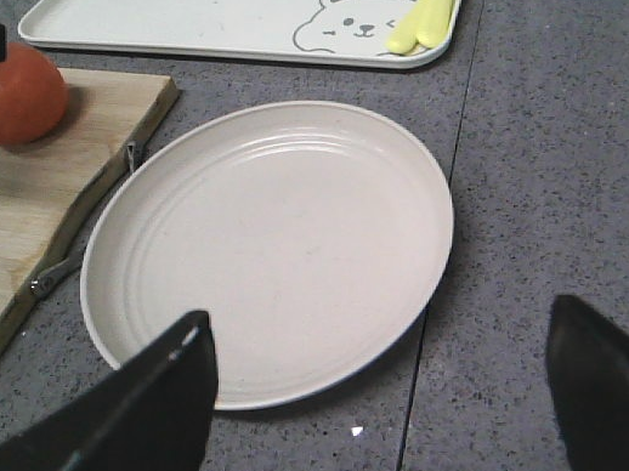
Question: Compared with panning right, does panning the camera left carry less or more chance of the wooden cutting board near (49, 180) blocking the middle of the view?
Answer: More

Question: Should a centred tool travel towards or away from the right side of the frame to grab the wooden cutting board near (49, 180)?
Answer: Away from

